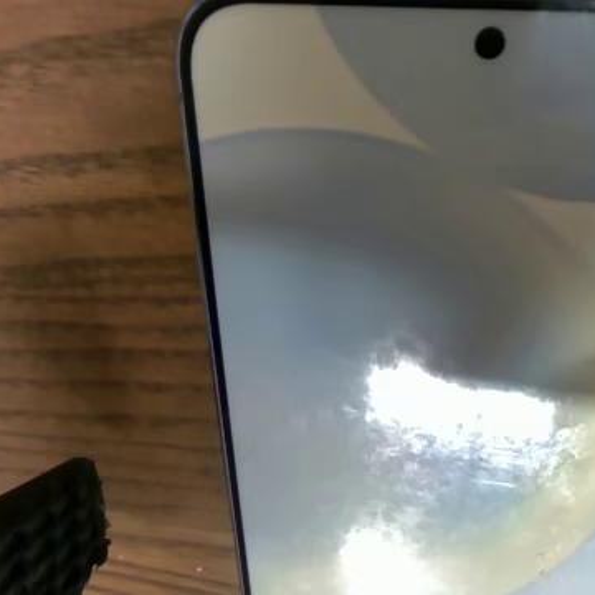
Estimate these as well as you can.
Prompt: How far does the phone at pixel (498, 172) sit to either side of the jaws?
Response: Right: 0.7 in.

